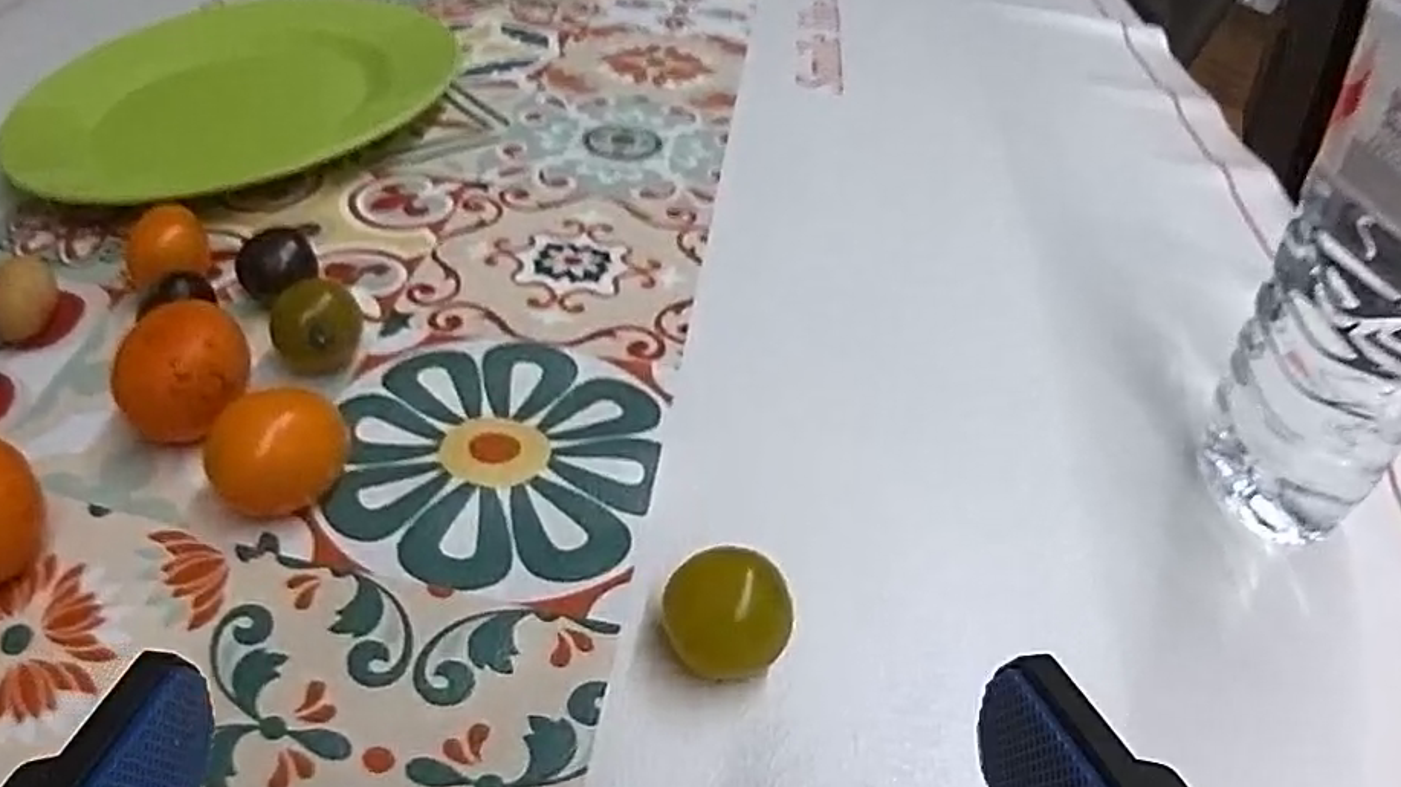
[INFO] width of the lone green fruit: 30 mm
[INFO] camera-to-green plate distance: 412 mm
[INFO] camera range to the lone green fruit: 192 mm
